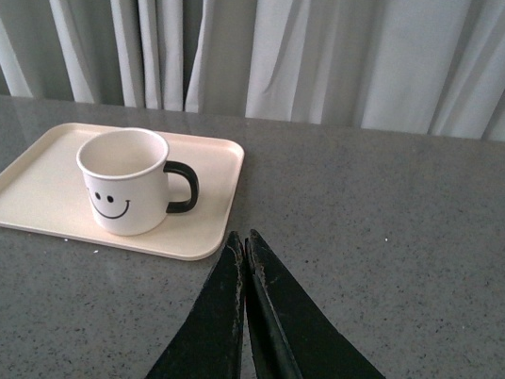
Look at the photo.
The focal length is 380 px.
Could you tell me the width of the mug?
Options: 35 millimetres | 104 millimetres | 50 millimetres | 72 millimetres
104 millimetres
Camera distance of the mug?
Options: 315 millimetres | 446 millimetres
446 millimetres
